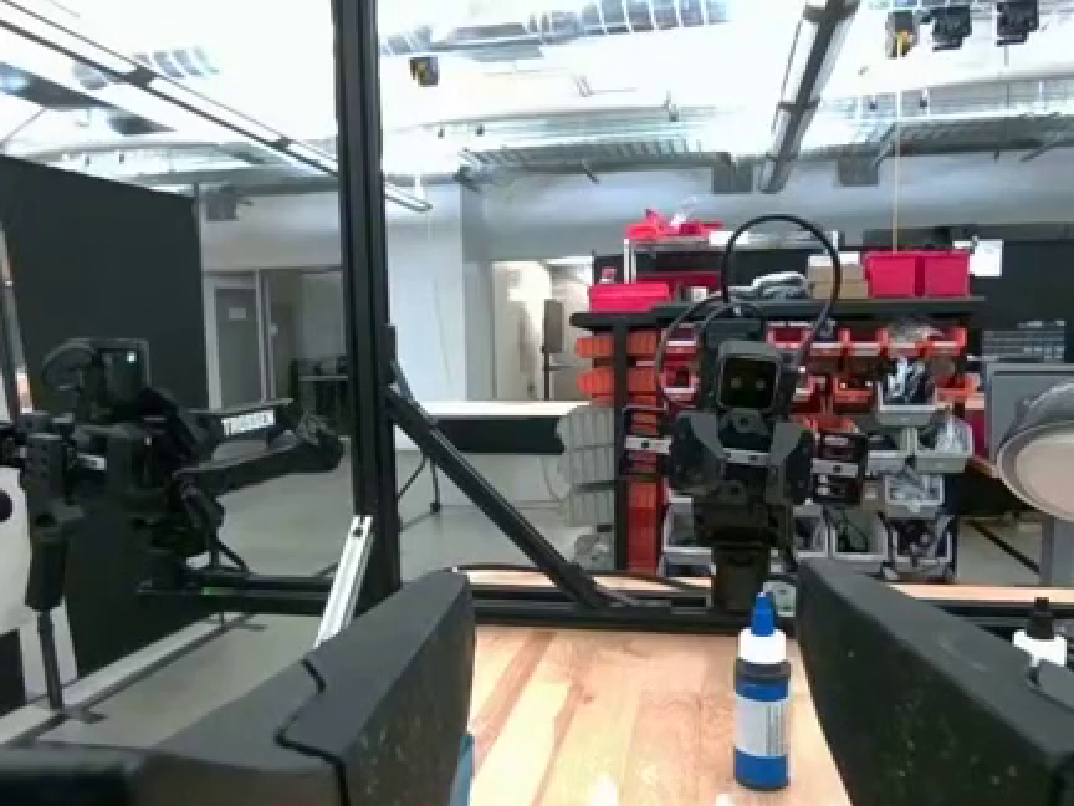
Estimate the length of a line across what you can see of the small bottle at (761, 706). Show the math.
Real size ~ 11.9 cm
Endpoints: (759, 787), (765, 593)
Size in the image = sqrt((765 - 759)**2 + (787 - 593)**2) = 194 px
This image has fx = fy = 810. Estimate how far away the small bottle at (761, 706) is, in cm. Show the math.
Distance from the camera = focal length * real size / size in the image = 810 * 11.9 / 194 = 49.7 cm
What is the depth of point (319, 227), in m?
4.94
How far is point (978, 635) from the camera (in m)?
0.08
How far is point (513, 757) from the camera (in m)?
0.55
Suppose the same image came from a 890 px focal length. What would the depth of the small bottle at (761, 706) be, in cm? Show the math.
Distance from the camera = focal length * real size / size in the image = 890 * 11.9 / 194 = 54.6 cm
